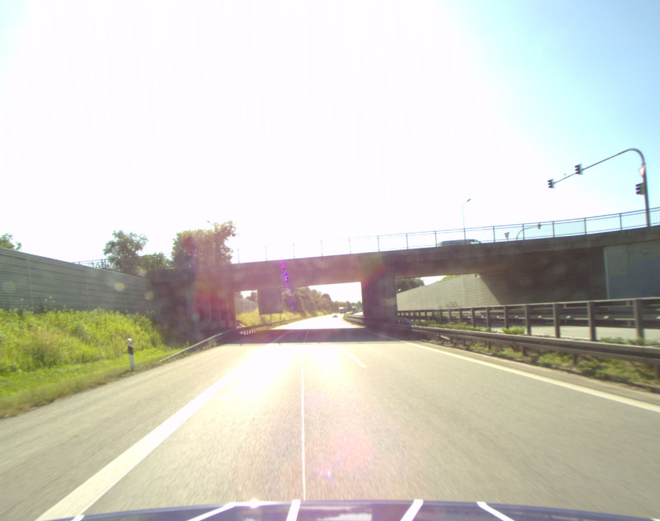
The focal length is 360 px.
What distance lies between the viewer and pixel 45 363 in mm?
10874

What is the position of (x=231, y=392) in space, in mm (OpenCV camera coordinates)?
(-2187, 2900, 7430)

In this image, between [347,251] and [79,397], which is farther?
[347,251]

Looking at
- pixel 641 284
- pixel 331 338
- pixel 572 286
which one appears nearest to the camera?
pixel 331 338

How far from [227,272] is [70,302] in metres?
11.4

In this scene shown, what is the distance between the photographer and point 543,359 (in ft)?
34.3

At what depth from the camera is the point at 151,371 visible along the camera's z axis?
10.4 meters

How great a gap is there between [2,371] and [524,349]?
48.6 feet

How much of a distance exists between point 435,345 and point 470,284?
3689 cm

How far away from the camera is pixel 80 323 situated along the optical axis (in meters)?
14.8

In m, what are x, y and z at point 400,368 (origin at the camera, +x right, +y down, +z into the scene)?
(2.06, 3.25, 10.69)

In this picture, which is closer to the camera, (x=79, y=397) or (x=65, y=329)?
(x=79, y=397)

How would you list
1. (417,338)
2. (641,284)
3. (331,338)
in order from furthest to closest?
(641,284), (331,338), (417,338)

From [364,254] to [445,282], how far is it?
4020 centimetres

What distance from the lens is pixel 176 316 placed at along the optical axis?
30636mm

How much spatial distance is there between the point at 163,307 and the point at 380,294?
18894 millimetres

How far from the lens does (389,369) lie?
10.5 m

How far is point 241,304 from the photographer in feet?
193

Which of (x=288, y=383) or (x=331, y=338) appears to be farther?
(x=331, y=338)

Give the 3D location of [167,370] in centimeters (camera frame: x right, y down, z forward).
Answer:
(-523, 348, 1074)

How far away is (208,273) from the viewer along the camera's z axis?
27.1 metres

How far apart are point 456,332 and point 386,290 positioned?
48.5ft

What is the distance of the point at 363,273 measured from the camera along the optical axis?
33.9 metres
